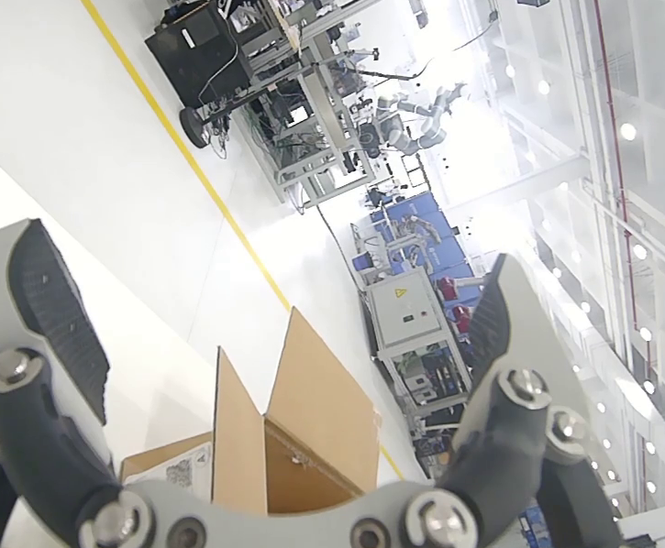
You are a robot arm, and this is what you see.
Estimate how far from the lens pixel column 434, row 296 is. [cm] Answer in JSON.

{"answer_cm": 524.8}

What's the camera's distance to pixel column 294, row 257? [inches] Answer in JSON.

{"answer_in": 145.0}

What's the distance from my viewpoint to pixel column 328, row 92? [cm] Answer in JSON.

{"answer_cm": 363.3}

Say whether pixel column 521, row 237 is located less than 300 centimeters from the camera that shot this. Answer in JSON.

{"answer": false}

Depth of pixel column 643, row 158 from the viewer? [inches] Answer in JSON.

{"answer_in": 193.4}

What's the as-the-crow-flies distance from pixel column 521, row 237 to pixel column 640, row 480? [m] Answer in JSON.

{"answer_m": 3.953}

